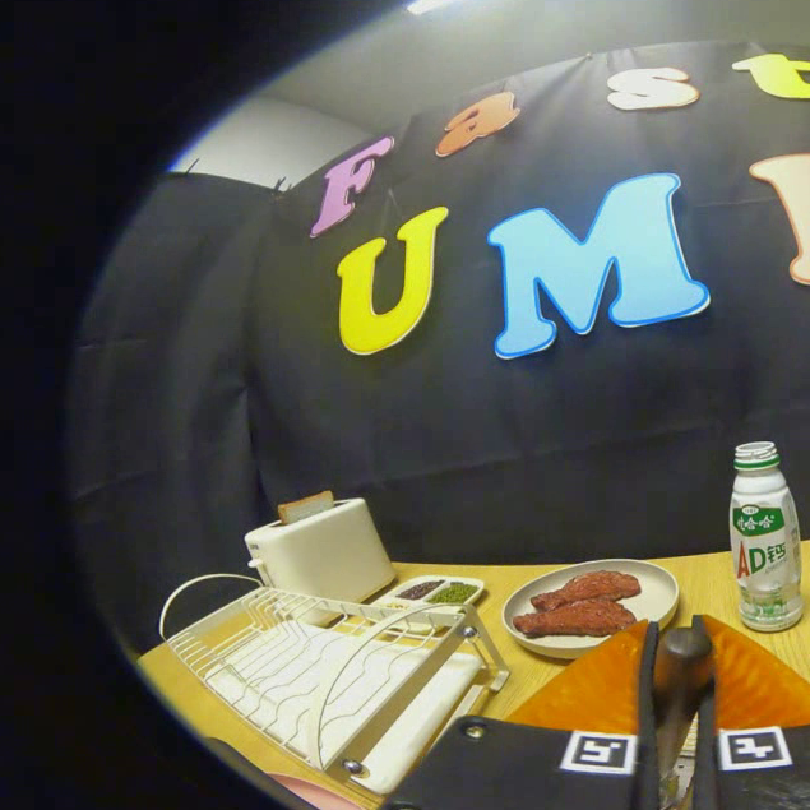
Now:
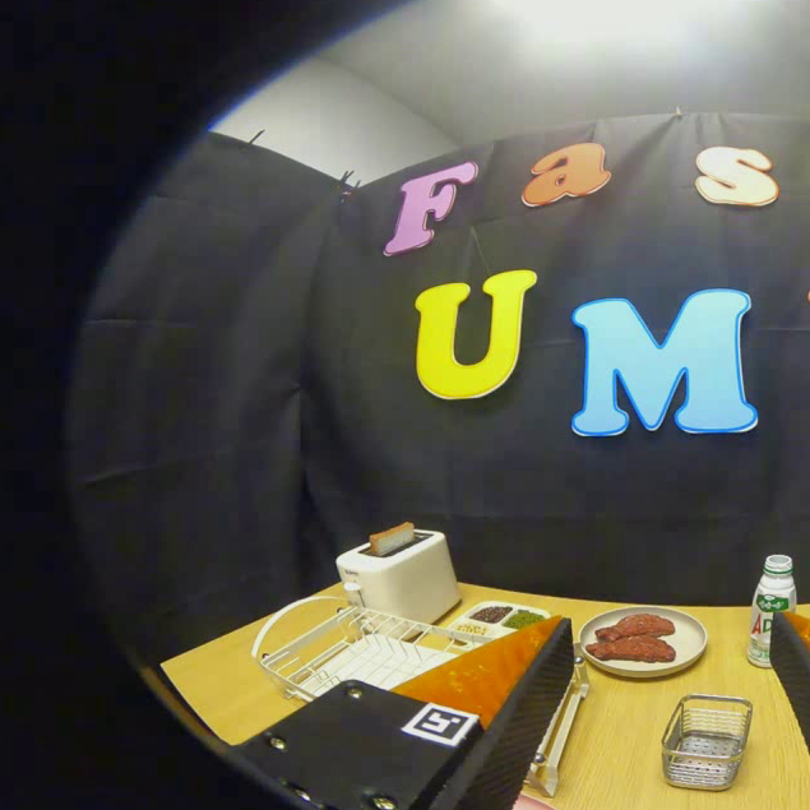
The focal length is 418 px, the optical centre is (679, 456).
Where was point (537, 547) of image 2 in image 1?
[475, 505]
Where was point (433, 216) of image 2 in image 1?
[353, 190]
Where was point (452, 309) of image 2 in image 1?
[369, 264]
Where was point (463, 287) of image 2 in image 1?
[379, 241]
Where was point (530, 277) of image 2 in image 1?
[441, 212]
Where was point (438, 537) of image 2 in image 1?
[355, 503]
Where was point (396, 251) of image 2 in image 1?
[320, 231]
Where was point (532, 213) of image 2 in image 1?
[445, 161]
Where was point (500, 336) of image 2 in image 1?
[414, 275]
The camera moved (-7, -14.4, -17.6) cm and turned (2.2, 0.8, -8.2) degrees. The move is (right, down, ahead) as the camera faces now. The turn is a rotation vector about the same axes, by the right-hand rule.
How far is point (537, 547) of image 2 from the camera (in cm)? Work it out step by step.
In image 1: (475, 505)
Lens distortion: too large to triangulate
Depth by eye ≈ 79.4 cm
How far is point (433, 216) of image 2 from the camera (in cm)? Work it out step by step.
In image 1: (353, 190)
Lens distortion: too large to triangulate
Depth by eye ≈ 76.5 cm
